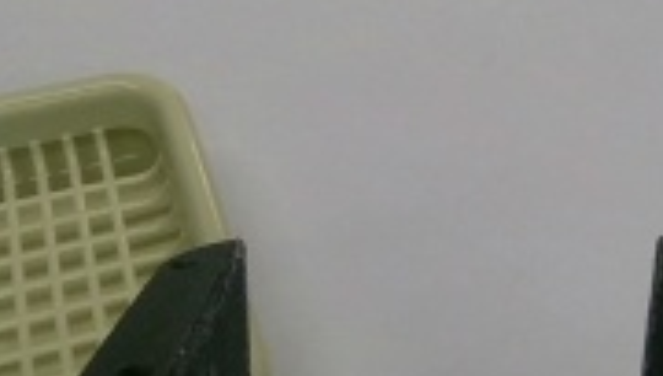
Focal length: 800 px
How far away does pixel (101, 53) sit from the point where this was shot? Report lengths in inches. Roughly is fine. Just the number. 11
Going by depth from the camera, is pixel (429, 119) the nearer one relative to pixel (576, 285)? no
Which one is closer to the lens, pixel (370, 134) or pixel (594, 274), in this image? pixel (594, 274)
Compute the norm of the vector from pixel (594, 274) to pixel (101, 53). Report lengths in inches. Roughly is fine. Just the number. 7
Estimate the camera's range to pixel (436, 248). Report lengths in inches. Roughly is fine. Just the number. 9
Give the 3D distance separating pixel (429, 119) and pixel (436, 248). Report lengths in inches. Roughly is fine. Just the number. 2
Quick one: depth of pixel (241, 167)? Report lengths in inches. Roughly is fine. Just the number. 10
